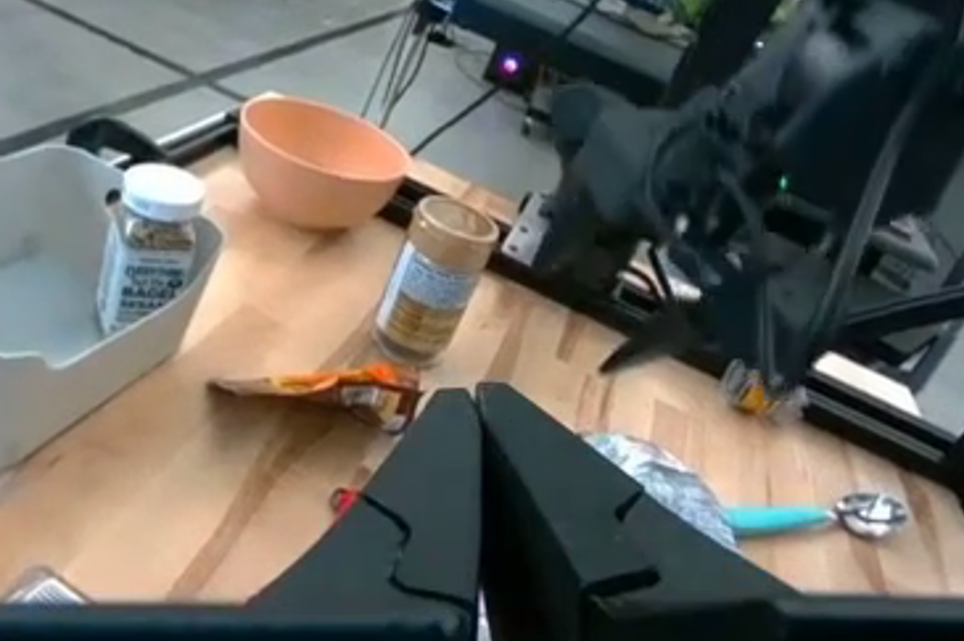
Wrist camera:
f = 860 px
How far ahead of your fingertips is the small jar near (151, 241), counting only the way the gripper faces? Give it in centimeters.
About 36.2 centimetres, forward only.
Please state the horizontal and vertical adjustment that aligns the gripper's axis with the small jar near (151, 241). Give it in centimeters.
Shift 14.6 centimetres to the left and 9.3 centimetres down.
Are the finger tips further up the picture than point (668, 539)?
Yes.
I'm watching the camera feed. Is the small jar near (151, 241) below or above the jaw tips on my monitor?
The small jar near (151, 241) appears above the jaw tips in the camera image.
